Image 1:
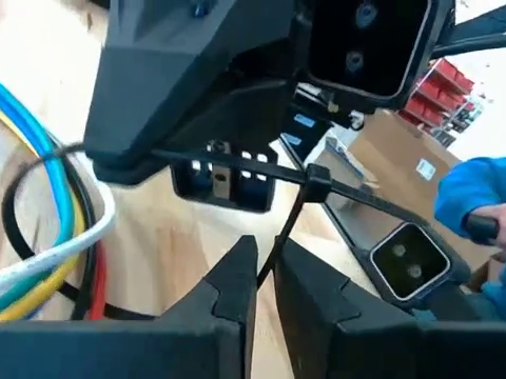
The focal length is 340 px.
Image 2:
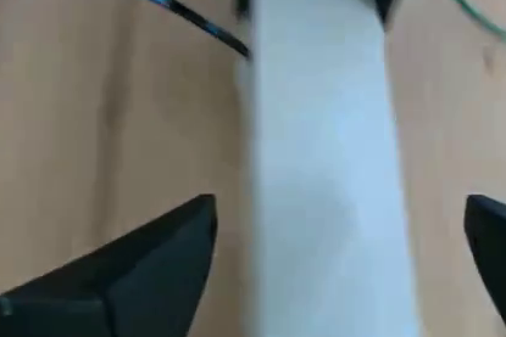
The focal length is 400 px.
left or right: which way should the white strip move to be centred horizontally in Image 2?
left
